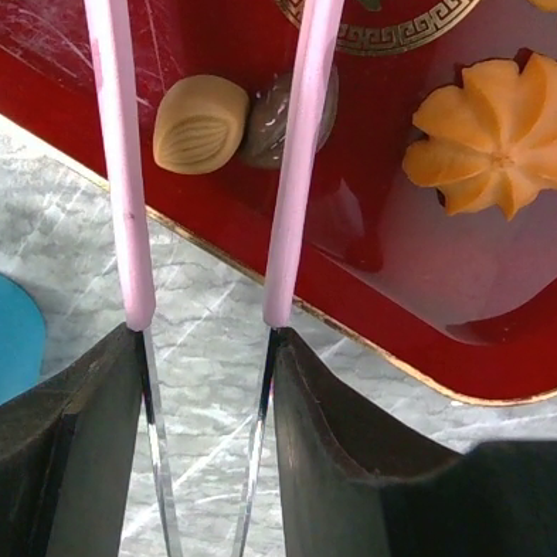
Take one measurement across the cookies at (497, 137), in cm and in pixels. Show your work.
Real size ≈ 3.4 cm
Endpoints: (459, 86), (539, 193)
Apparent size = √((539 − 459)² + (193 − 86)²) = 134 px
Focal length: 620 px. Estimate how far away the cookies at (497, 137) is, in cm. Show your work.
Depth = focal length × real size / apparent size = 620 × 3.4 / 134 = 15.7 cm
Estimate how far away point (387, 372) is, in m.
0.20
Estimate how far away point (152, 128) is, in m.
0.16
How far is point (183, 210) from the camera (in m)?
0.16
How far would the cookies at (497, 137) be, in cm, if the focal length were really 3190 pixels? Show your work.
Depth = focal length × real size / apparent size = 3190 × 3.4 / 134 = 80.9 cm
